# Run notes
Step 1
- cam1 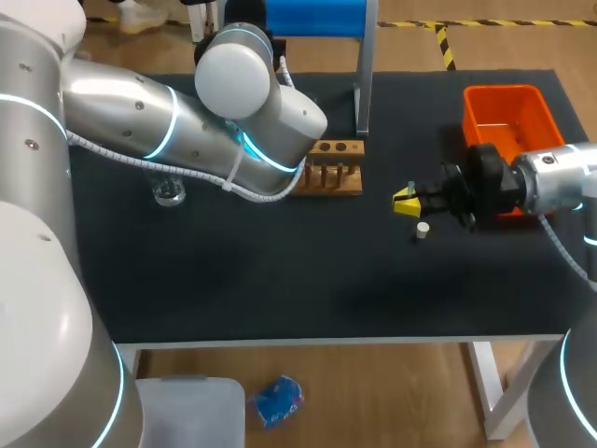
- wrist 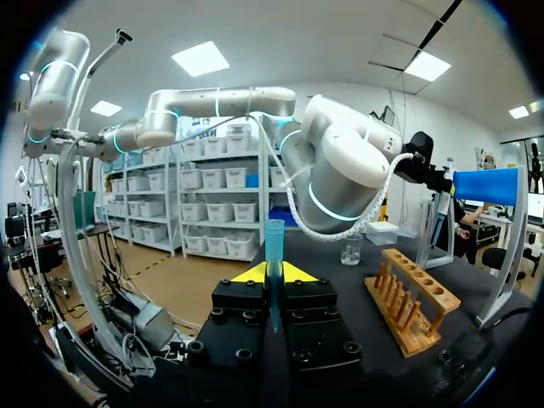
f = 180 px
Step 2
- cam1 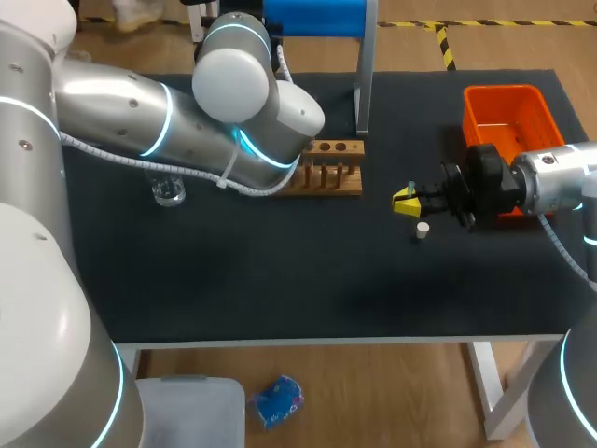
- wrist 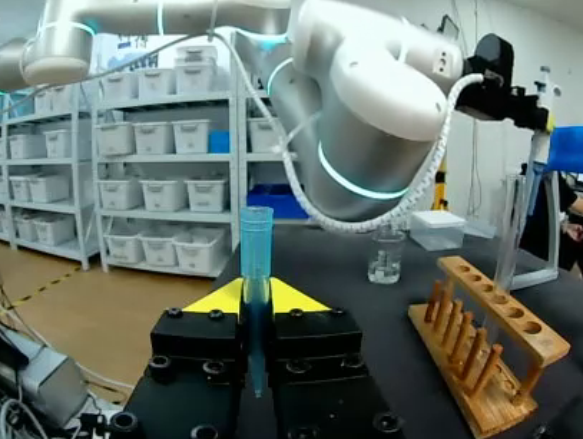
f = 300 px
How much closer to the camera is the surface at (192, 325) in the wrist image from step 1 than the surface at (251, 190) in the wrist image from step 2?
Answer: 4.3 feet
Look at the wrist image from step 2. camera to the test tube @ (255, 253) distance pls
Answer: About 0.3 feet
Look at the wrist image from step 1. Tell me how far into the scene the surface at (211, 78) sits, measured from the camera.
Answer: About 7.1 feet
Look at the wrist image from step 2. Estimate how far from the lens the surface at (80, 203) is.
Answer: About 6.9 feet
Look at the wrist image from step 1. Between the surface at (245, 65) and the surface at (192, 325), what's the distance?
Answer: About 9.6 feet
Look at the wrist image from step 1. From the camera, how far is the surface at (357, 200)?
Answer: About 0.8 feet
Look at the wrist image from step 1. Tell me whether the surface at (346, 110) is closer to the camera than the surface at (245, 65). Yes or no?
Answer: Yes
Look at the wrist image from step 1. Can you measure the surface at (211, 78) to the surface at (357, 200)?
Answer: About 9.4 feet
